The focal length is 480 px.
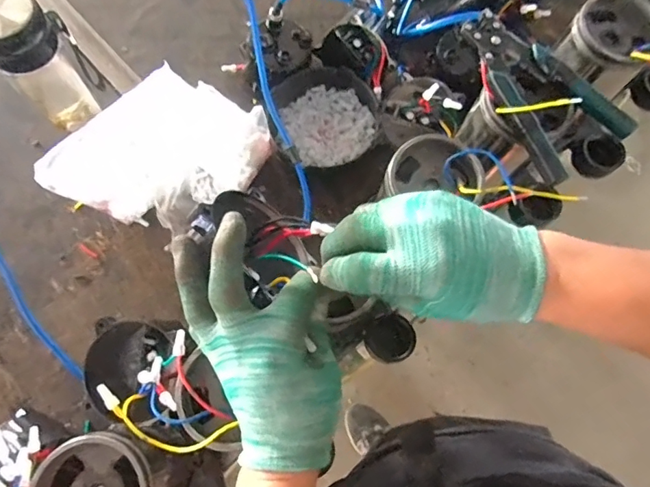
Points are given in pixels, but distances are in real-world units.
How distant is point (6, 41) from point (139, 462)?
0.41 metres

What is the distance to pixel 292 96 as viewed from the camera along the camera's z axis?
2.158ft

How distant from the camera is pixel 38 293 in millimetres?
570

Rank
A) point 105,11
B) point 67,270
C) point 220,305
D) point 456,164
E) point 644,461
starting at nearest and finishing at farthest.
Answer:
1. point 220,305
2. point 456,164
3. point 67,270
4. point 105,11
5. point 644,461

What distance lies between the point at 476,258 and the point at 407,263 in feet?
0.15

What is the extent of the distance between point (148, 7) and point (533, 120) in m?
0.58

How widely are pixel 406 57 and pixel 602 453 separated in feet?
4.28

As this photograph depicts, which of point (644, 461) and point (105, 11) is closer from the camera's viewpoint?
point (105, 11)

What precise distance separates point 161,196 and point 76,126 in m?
0.15

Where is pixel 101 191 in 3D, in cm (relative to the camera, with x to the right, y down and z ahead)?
(-27.5, -6.4, 58.1)

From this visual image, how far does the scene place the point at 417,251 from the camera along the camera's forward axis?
295 mm

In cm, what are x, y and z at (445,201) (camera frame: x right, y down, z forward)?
(8.0, -2.8, 32.0)

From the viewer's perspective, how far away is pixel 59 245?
0.59 meters

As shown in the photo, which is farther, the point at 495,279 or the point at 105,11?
the point at 105,11

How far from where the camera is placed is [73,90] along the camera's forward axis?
1.795 feet

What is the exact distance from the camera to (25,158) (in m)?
0.62

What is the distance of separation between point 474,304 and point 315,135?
0.39 m

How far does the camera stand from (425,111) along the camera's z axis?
24.77 inches

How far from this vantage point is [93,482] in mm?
374

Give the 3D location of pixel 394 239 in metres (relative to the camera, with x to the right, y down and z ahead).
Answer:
(0.044, -0.003, 0.302)

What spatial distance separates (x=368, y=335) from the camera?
0.55 m

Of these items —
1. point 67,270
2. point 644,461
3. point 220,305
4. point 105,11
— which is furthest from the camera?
point 644,461

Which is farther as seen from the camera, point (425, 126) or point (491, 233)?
point (425, 126)
